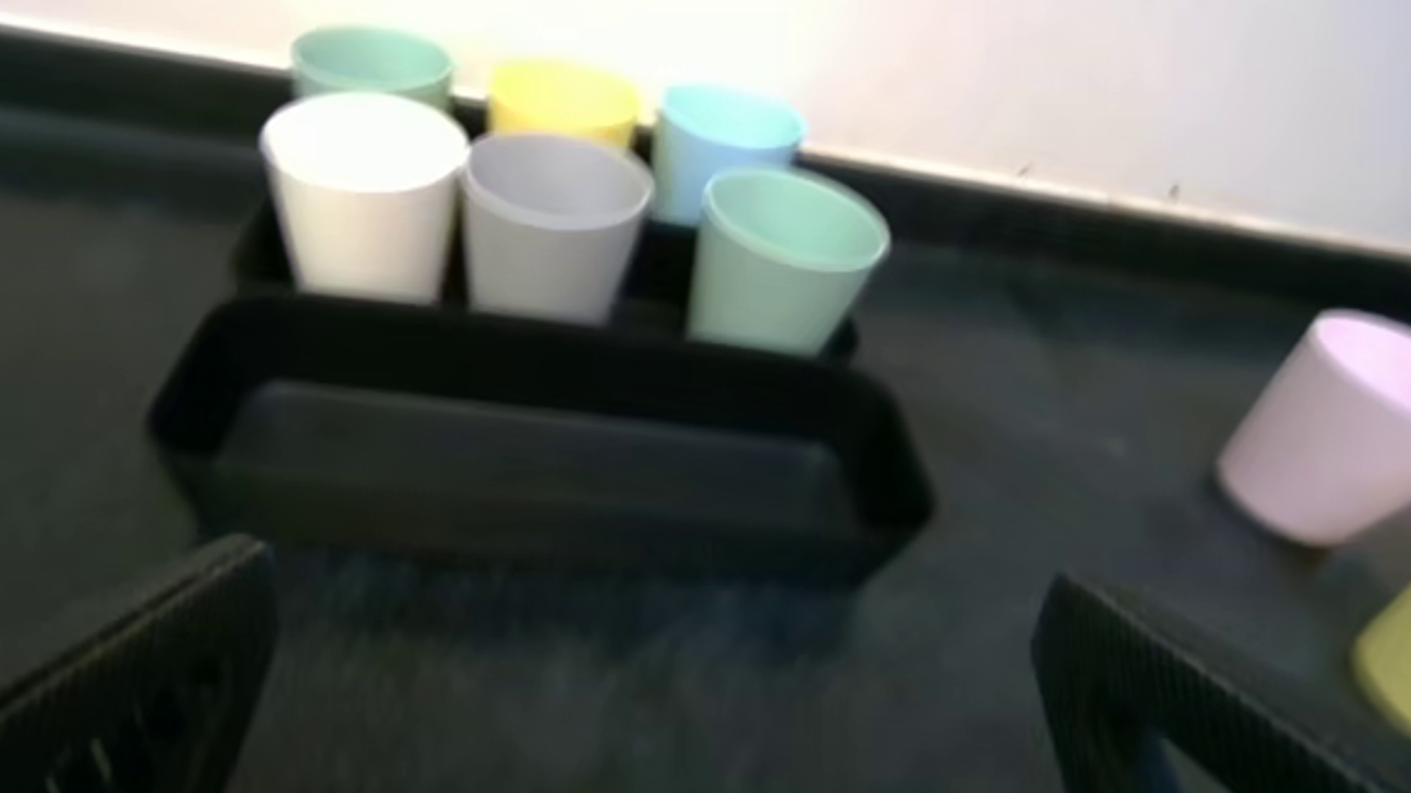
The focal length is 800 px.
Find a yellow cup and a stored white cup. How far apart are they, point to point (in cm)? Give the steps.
Yellow cup: pixel (564, 97), depth ≈ 40.2 cm
Stored white cup: pixel (366, 151), depth ≈ 33.9 cm
Offset in the image plane ≈ 9.1 cm
Depth offset = 40.2 - 33.9 = 6.3 cm
Straight-line distance = √(offset in the image plane² + depth offset²) = √(9.1² + 6.3²) = 11.1 cm
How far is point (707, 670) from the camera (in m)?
0.26
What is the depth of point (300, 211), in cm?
29.9
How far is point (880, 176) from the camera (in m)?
0.47
